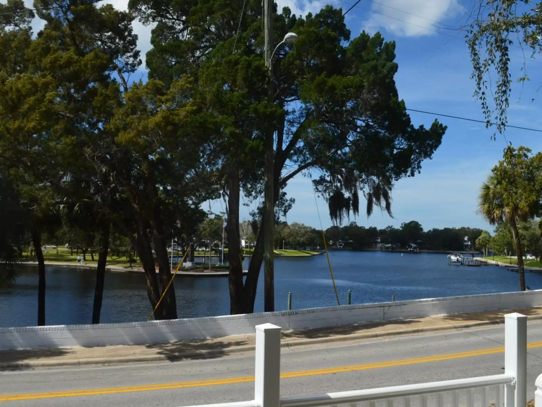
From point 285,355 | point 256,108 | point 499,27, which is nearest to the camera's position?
point 499,27

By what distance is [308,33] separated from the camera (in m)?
19.0

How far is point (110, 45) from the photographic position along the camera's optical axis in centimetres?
2120

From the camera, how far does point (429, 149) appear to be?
818 inches

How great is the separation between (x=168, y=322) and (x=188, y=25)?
1159 centimetres

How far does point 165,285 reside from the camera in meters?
20.9

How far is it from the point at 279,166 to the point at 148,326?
26.1 ft

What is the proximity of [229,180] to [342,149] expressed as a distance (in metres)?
3.79

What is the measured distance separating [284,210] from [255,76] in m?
6.16

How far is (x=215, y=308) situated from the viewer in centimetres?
4105

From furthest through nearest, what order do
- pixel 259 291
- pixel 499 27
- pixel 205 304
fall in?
pixel 259 291 > pixel 205 304 > pixel 499 27

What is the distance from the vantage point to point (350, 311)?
701 inches

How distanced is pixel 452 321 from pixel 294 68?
367 inches

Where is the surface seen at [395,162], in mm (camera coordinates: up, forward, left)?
(1314, 19649, -3997)

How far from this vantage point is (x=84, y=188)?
62.3ft

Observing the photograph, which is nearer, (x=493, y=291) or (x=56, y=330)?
(x=56, y=330)

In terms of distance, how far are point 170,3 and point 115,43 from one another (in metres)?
2.61

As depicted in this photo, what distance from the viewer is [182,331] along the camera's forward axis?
15.5 meters

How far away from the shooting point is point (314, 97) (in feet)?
59.6

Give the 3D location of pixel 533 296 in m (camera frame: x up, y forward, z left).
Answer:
(-3.18, 21.35, -9.00)

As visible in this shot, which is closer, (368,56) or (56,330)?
(56,330)

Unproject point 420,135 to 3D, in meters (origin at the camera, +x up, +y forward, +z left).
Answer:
(2.24, 20.25, -4.92)

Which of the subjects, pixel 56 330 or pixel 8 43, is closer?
pixel 56 330
